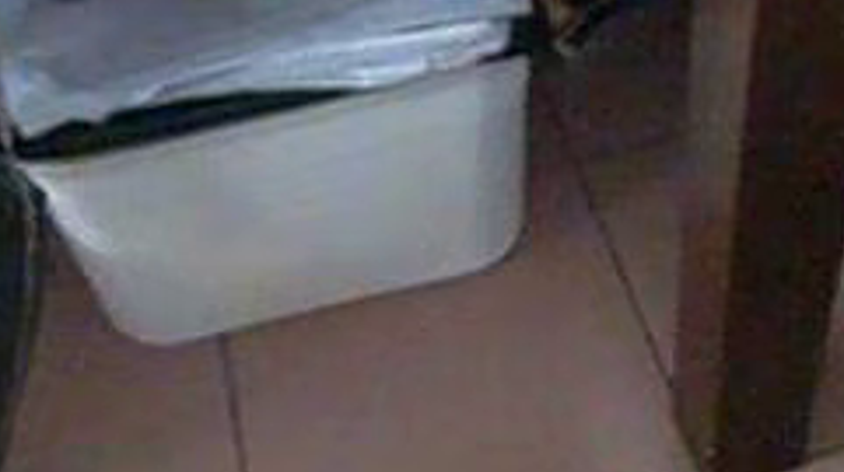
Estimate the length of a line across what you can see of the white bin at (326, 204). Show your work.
Actual span ≈ 29.9 cm
Edge pixels: (70, 257), (523, 164)
Span in the image = √((523 - 70)² + (257 - 164)²) = 462 px
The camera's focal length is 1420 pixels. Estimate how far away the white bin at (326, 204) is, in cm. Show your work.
Depth = focal length × actual span / span in the image = 1420 × 29.9 / 462 = 91.9 cm
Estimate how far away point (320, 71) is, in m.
0.811
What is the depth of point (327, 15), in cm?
81.6
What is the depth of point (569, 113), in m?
1.072
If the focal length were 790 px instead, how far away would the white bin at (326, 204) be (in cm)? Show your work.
Depth = focal length × actual span / span in the image = 790 × 29.9 / 462 = 51.1 cm
